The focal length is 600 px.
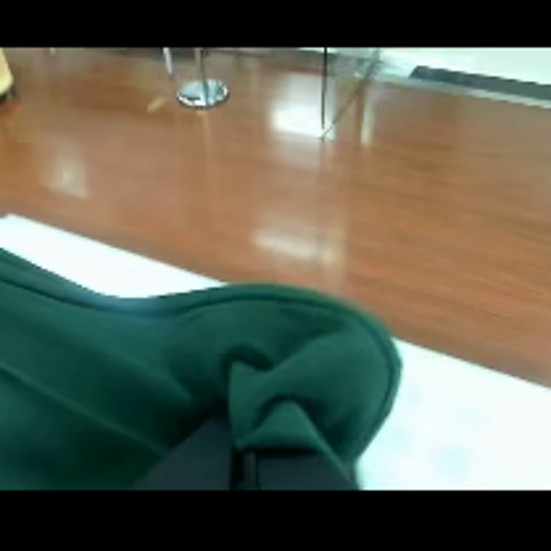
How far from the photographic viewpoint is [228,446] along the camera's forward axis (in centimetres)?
15.5

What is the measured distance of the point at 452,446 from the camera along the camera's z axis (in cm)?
74.9

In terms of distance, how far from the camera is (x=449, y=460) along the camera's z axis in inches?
29.00

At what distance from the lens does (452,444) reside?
74.5 centimetres

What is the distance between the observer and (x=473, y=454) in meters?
0.74

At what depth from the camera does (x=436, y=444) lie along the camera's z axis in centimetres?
75.1
